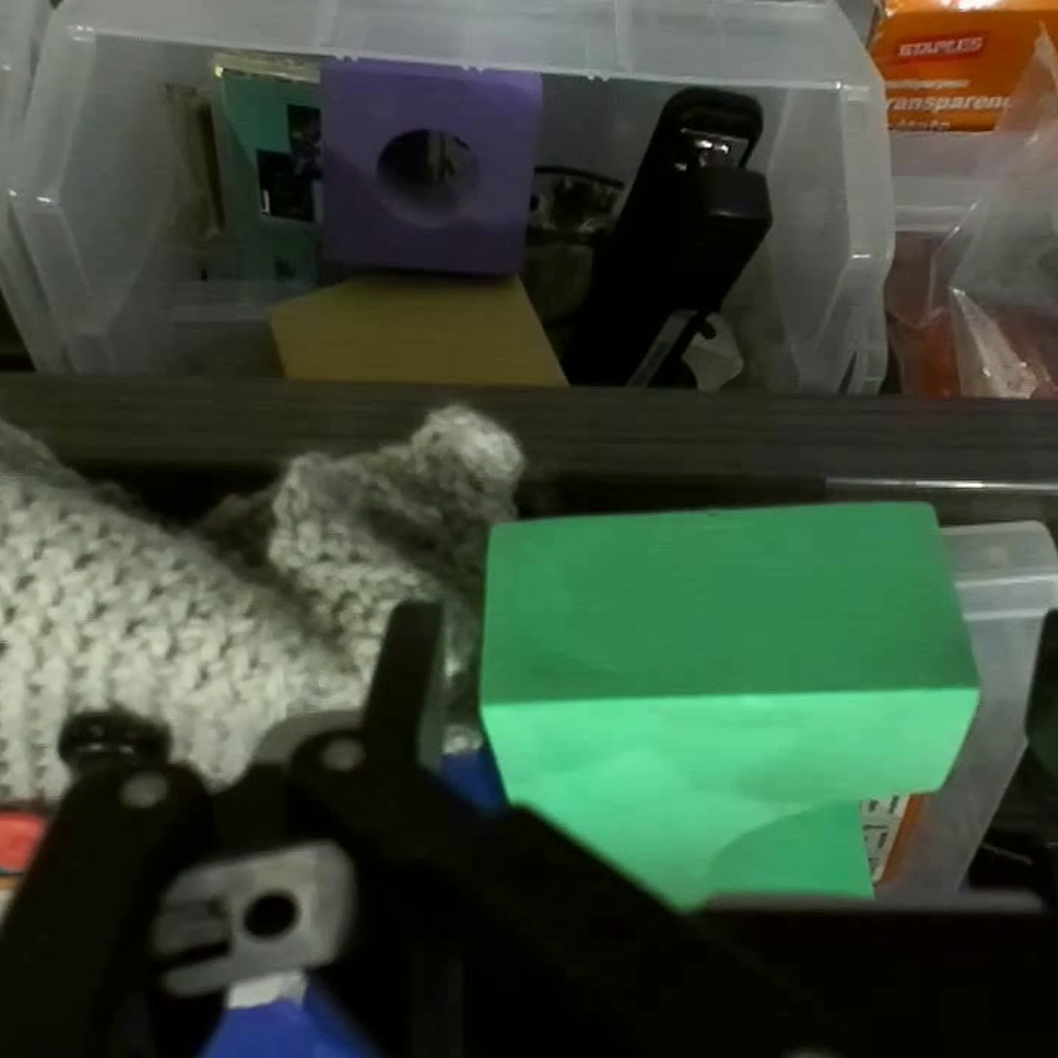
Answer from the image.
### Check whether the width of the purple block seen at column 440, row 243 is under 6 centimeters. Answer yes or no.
No

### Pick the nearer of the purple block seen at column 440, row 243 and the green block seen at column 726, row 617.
The green block

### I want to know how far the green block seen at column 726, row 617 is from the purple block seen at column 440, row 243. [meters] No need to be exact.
Approx. 0.28 meters

